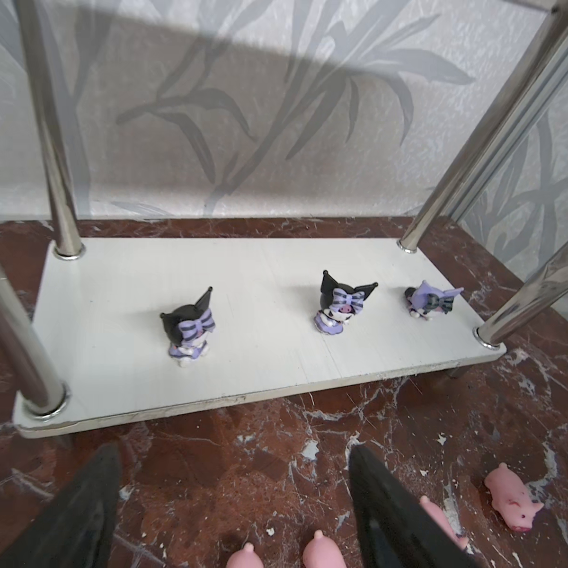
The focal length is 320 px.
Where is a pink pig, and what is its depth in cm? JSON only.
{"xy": [512, 503], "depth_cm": 29.7}
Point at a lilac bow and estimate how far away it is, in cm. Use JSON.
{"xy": [190, 328], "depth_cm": 24.5}
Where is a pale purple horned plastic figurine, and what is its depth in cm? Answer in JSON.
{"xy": [430, 300], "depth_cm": 34.9}
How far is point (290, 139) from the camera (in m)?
0.54
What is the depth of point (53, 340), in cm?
26.9
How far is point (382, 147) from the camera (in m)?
0.61
